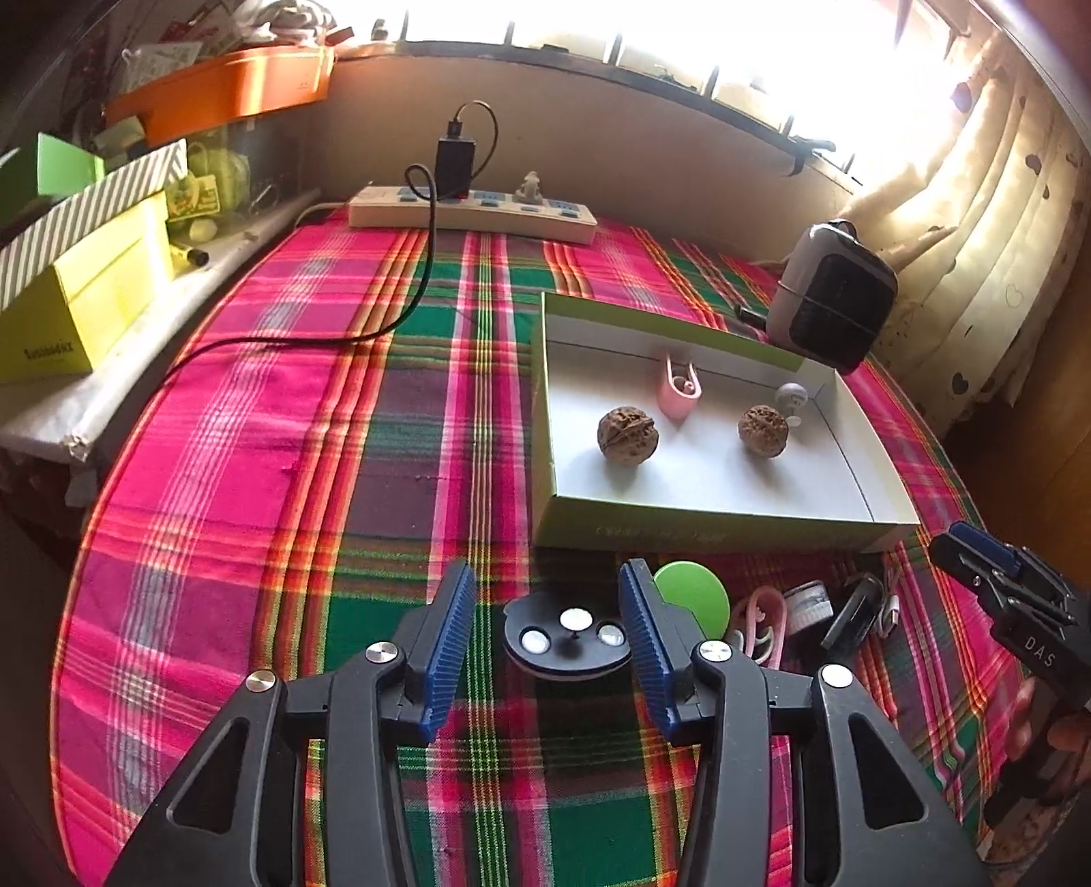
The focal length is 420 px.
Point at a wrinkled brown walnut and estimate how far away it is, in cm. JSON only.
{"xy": [626, 432], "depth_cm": 18.8}
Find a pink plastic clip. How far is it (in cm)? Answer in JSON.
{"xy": [680, 392], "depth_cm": 22.4}
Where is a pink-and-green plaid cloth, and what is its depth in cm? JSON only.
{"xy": [286, 500], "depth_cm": 15.5}
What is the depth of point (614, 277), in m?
0.351
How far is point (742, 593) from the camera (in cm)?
17.3
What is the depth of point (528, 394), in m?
0.225
